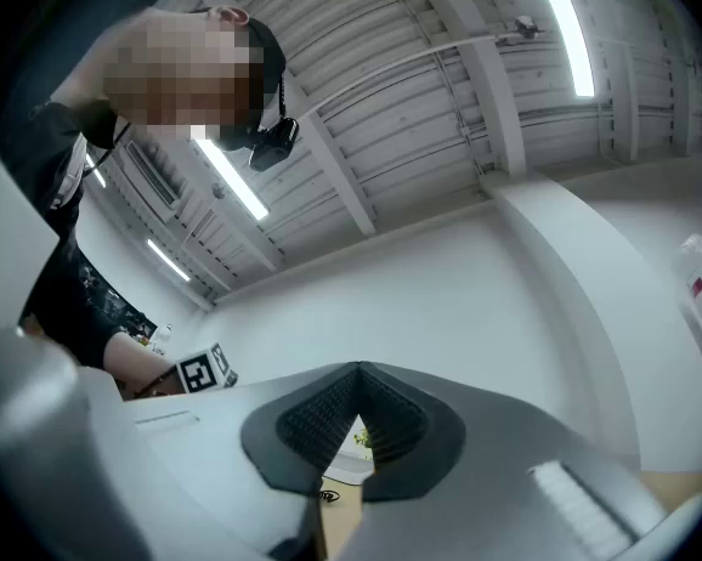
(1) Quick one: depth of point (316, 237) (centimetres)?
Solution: About 229.8 cm.
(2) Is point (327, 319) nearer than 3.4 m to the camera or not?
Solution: Yes.
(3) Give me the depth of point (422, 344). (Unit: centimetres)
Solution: About 101.6 cm.
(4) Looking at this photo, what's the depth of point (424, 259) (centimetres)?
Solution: About 139.1 cm.
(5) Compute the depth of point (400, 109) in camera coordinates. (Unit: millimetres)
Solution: About 1139 mm.
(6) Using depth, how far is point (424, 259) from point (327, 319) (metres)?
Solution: About 0.957 m.
